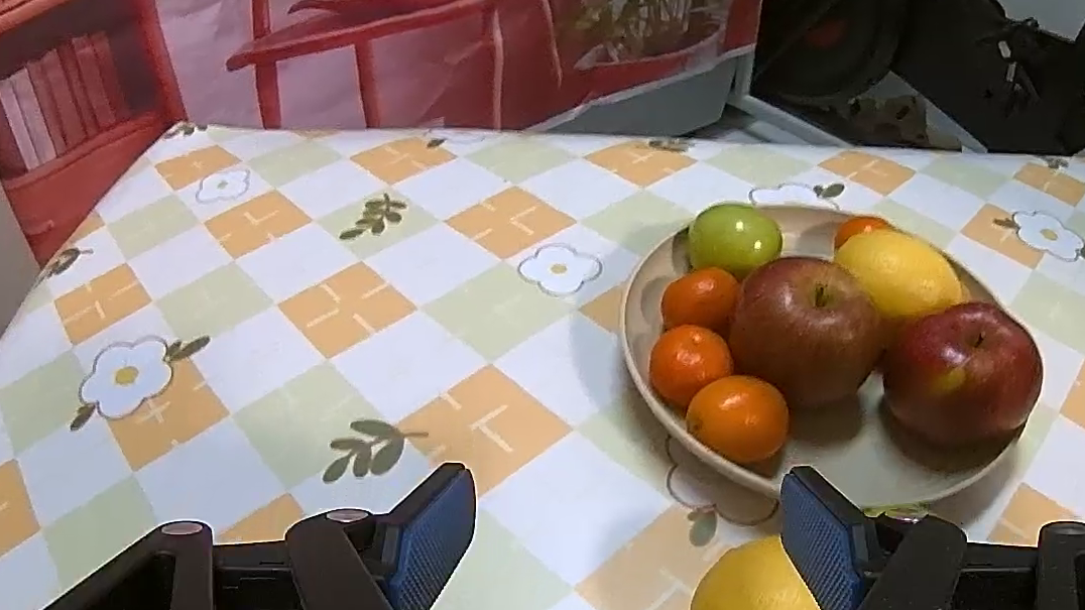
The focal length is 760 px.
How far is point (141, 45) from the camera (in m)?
0.608
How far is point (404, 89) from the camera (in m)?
0.899
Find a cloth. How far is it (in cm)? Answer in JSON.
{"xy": [286, 328], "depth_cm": 36.0}
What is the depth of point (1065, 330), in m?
0.381
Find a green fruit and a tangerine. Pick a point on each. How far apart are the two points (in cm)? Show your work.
Green fruit: at (735, 239), depth ~ 36.1 cm
Tangerine: at (737, 418), depth ~ 28.6 cm
Gap in the image plane ~ 7.6 cm
Depth gap = 36.1 - 28.6 = 7.5 cm
Distance = sqrt(gap in the image plane**2 + depth gap**2) = sqrt(7.6**2 + 7.5**2) = 10.7 cm
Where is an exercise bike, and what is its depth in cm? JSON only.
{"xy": [992, 5], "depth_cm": 99.2}
